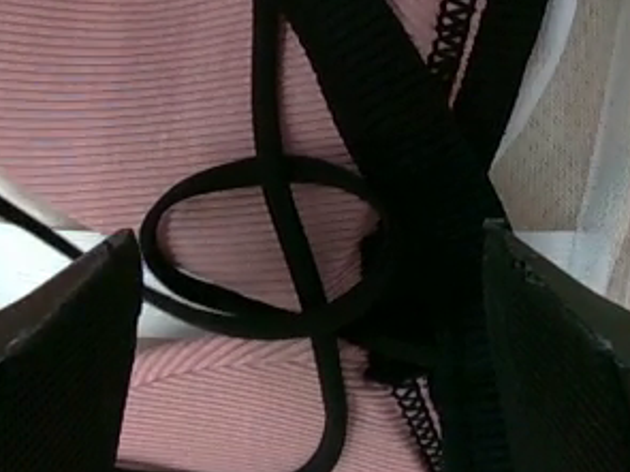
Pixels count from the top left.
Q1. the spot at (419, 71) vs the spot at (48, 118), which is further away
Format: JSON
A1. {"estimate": "spot at (48, 118)"}

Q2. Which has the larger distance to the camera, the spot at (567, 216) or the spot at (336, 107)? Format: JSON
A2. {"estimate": "spot at (567, 216)"}

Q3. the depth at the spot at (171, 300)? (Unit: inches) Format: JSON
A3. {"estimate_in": 6.5}

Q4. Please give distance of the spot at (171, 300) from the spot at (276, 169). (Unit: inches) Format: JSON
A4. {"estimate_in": 1.4}

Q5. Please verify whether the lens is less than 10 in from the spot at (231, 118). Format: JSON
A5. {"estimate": true}

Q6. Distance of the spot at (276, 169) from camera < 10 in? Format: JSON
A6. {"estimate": true}

